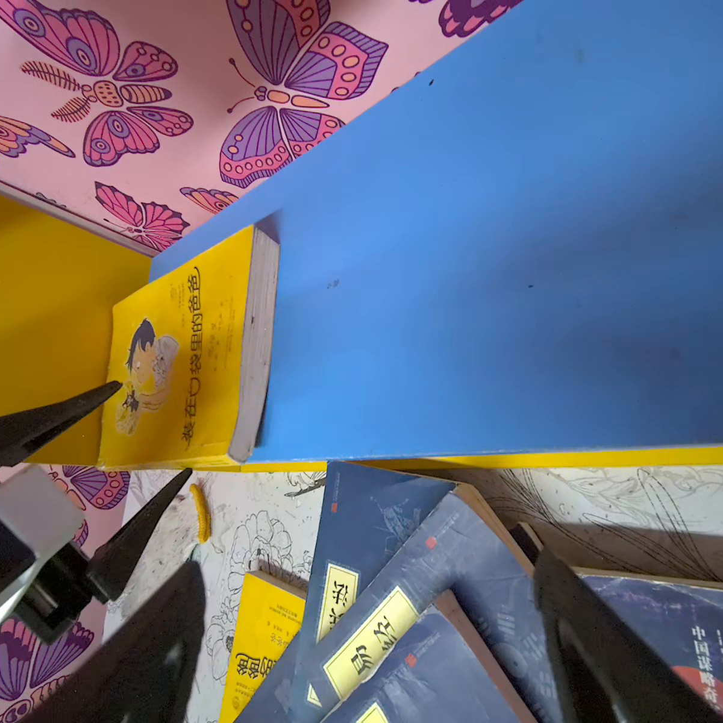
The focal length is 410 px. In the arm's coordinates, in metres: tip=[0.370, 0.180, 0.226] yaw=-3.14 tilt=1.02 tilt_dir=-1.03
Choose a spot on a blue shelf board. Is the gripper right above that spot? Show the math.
Blue shelf board: pixel (553, 251)
Where the gripper would land: (596, 544)
Gap right in the image ≈ 0.034 m, ignoring height (the point only appears left of the landing spot because of the viewpoint)
Gap up in the image ≈ 0.107 m
Image right, in the arm's axes = (cos(yaw), sin(yaw)) = (cos(-3.14), sin(-3.14)) = (-1.000, -0.002)
Image up, in the arm's axes = (-sin(yaw), cos(yaw)) = (0.002, -1.000)
Move = gap right × image right + gap up × image up = 0.034 × (-1.000, -0.002) + 0.107 × (0.002, -1.000) = (-0.034, -0.107) m
New position = tip + move = (0.370, 0.180) + (-0.034, -0.107) = (0.336, 0.073) m
Distance to move = √((-0.034)² + (-0.107)²) = 0.112 m
Lined up (within 0.02 m)? 0.112 ≥ 0.02, so no
